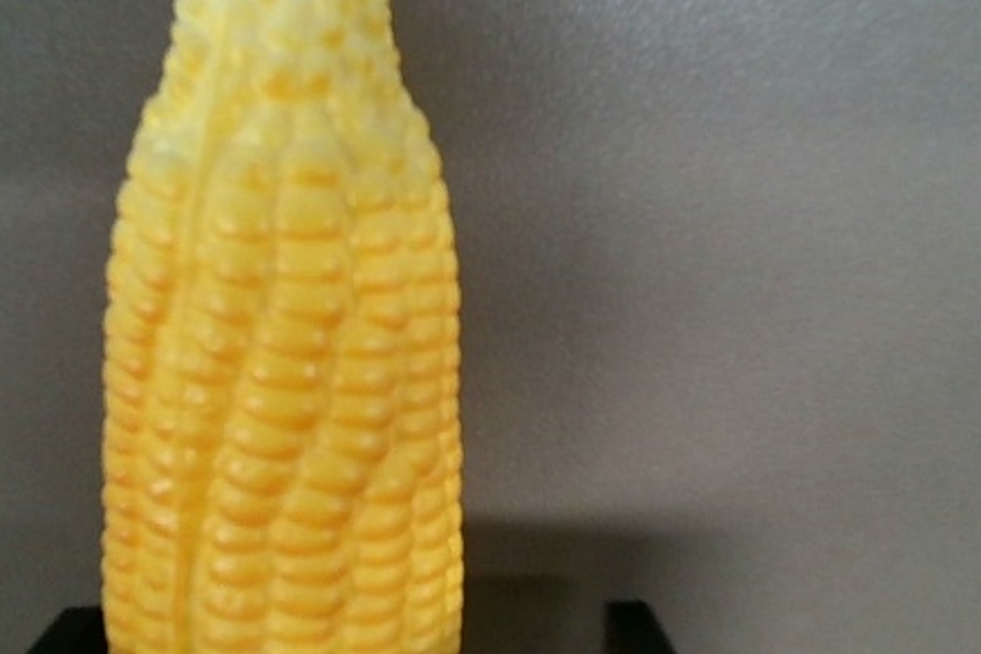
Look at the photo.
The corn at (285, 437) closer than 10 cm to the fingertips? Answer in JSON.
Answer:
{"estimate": true}
